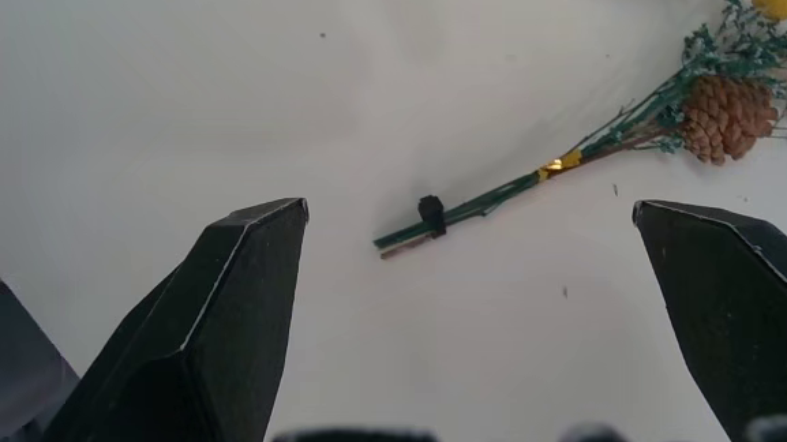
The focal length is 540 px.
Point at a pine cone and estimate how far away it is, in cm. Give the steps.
Position in the image: (729, 112)
Edge pixels: (722, 164), (735, 80)
Span in the image = √((735 - 722)² + (164 - 80)²) = 85 px
Real span ≈ 4.4 cm
Depth = focal length × real span / span in the image = 540 × 4.4 / 85 = 28.0 cm
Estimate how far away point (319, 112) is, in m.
0.209
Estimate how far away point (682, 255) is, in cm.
8.7
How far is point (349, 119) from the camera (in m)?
0.213
